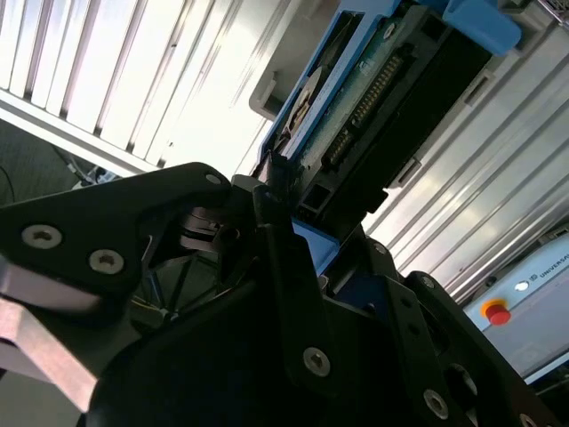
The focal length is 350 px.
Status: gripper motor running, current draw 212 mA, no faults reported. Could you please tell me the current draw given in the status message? The reported current draw is 212 mA.
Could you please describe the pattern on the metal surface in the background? The metal surface has long, parallel grooves running across it.
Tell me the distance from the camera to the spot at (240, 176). Approx. 13.3 cm
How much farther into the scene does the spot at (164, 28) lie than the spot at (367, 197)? Approx. 23.1 cm
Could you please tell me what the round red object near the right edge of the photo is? It is a red push button with a yellow-orange base, which looks like an emergency stop button.
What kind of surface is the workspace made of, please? The workspace has a silvery, grooved metal surface.
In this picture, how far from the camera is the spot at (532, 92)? Approx. 38.3 cm
